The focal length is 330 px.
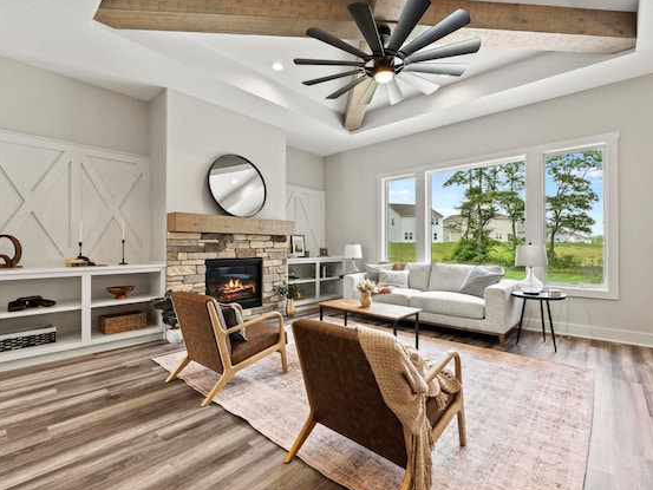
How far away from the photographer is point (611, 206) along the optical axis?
397 centimetres

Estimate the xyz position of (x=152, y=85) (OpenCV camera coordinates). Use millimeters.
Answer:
(-2156, -1990, 4177)

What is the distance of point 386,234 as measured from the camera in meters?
6.42

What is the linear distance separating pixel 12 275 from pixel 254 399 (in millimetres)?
2582

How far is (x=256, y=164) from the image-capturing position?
522cm

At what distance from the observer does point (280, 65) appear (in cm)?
425

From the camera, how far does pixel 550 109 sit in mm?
4407

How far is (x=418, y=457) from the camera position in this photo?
1454 millimetres

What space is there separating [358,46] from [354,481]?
398cm

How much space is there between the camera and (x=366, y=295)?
3963mm

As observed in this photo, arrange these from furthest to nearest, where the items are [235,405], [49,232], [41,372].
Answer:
[49,232] > [41,372] > [235,405]

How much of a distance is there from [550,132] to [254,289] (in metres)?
4.83

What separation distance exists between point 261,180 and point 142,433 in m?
3.79

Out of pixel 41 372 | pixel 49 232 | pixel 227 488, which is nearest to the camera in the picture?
pixel 227 488

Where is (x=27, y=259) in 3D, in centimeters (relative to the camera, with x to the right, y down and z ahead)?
(-329, 16, 375)

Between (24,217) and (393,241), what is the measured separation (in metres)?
5.31

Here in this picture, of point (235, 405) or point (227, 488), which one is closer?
point (227, 488)

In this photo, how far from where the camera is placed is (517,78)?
4.04 metres

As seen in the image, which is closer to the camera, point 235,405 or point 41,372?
point 235,405

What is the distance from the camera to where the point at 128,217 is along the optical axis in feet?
14.6

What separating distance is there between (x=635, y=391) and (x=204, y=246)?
4739mm

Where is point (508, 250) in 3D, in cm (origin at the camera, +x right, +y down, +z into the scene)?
(280, 9, 494)

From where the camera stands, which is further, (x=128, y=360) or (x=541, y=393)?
(x=128, y=360)
